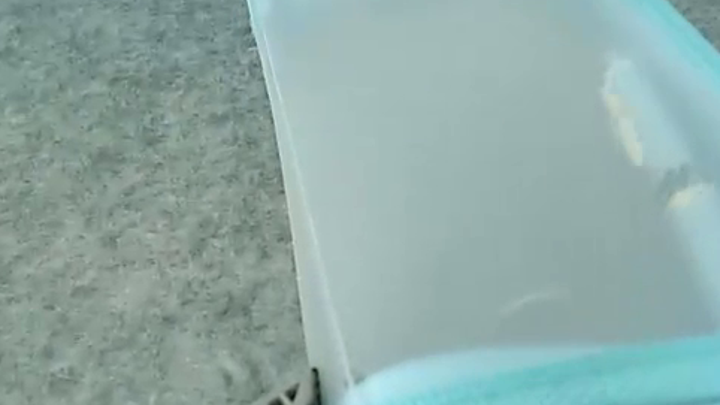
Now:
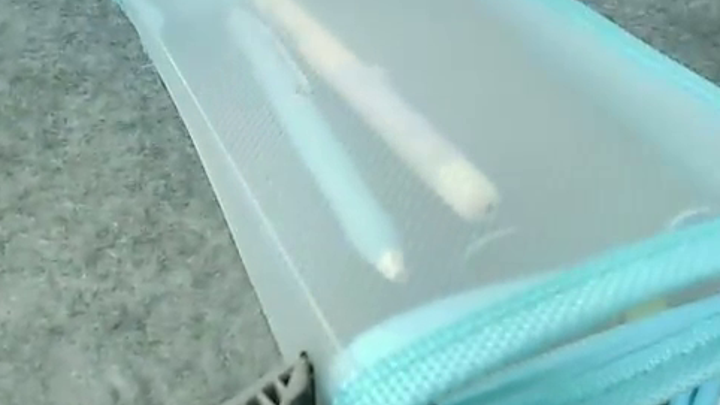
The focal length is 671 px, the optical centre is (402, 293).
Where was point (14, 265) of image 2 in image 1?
[126, 258]
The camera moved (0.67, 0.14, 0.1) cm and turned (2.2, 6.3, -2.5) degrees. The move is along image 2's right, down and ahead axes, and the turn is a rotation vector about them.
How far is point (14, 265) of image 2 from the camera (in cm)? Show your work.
Match in image 1: (126, 258)
Lens distortion: small
With the camera's turn undone = (126, 258) rotated by (-2.2, -6.3, 2.5) degrees = (37, 268)
Disparity in x = 37 - 14 = 23 px
Pixels from centre = 37 - 402 = -365 px
Depth = (focal length * move right - pixels from centre * move ahead) / disparity = (671 * 0.67 - (-365) * 0.1) / 23 = (449.57 - (-36.5)) / 23 = 486.07 / 23 = 21.1 cm
